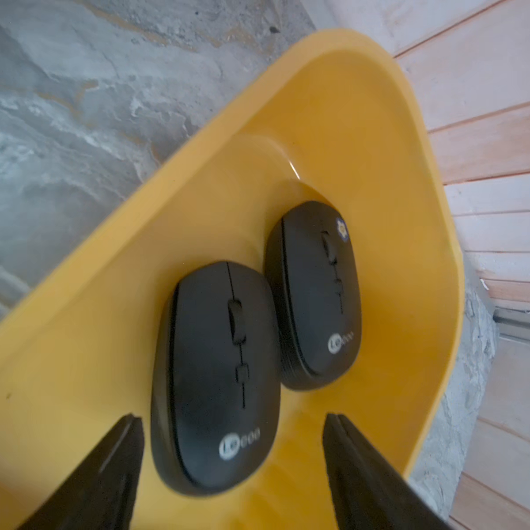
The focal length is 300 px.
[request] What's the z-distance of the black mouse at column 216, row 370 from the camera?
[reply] 11.9 cm.
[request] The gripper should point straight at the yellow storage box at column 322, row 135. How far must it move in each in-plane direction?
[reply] Right by 3.8 cm, up by 7.5 cm.
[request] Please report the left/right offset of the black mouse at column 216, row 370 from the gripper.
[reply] Left by 0.9 cm.
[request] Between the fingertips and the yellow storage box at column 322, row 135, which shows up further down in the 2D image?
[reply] The fingertips.
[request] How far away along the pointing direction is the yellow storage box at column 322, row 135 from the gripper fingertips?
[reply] 8.3 cm.
